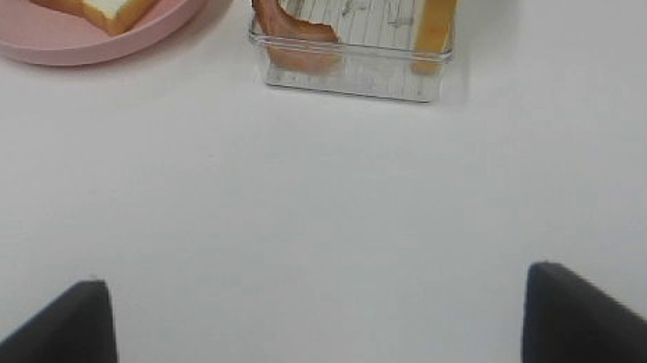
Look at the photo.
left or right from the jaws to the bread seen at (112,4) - left
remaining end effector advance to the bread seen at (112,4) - 16.0 inches
